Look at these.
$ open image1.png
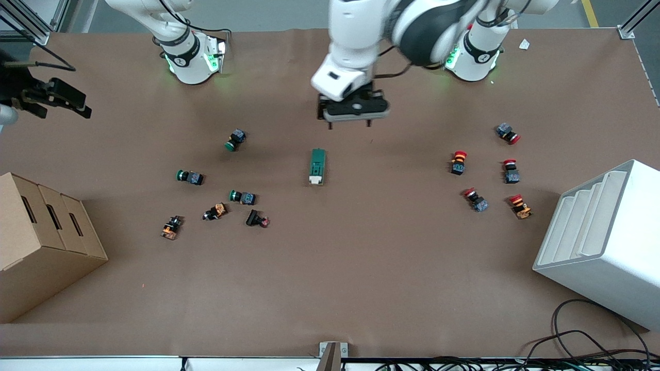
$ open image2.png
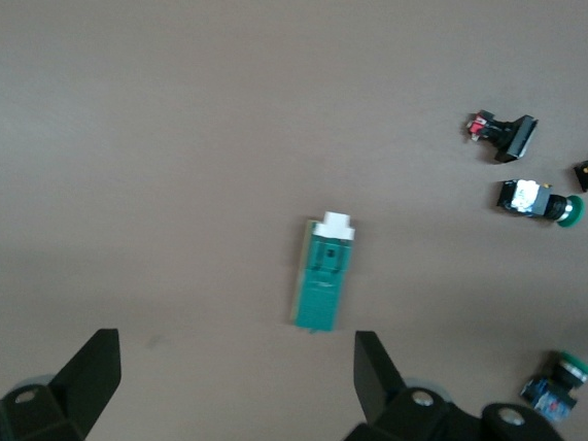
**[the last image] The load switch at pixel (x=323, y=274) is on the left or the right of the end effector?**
The answer is right.

